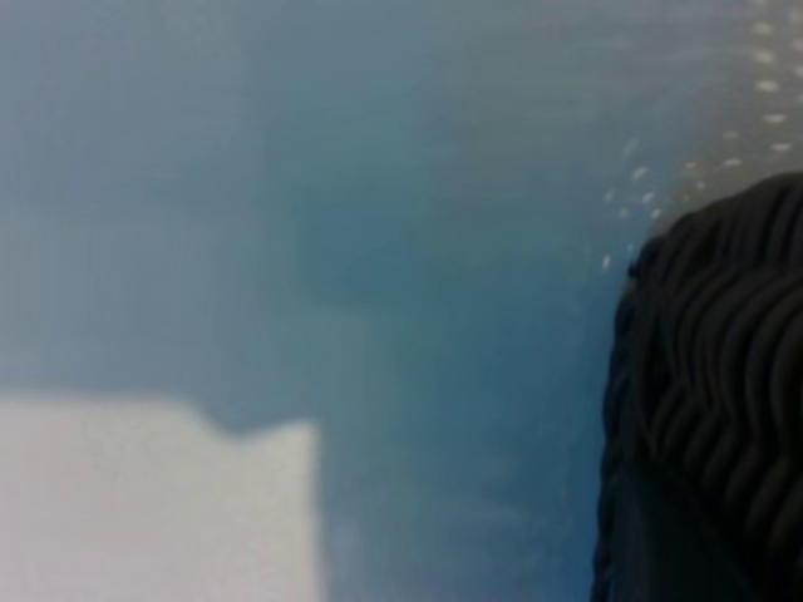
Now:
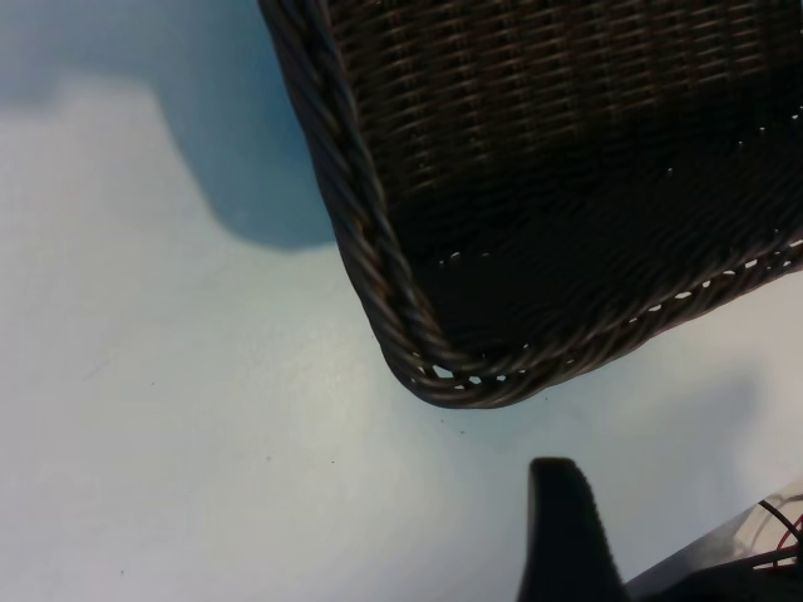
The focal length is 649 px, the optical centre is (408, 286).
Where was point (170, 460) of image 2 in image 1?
out of view
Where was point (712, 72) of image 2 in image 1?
out of view
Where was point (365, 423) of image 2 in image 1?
out of view
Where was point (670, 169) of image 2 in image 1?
out of view
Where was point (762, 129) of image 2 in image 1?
out of view
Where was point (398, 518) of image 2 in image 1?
out of view
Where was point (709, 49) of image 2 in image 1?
out of view
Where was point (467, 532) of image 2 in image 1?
out of view
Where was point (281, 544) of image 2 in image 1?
out of view
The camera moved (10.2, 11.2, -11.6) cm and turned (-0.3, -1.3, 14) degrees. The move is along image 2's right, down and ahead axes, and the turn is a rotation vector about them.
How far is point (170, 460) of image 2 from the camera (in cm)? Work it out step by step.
Same point in image 1: out of view, so can't triangulate
Depth by eye ≈ 26.0 cm
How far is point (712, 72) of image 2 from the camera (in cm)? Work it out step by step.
Same point in image 1: out of view, so can't triangulate
Depth by eye ≈ 28.6 cm
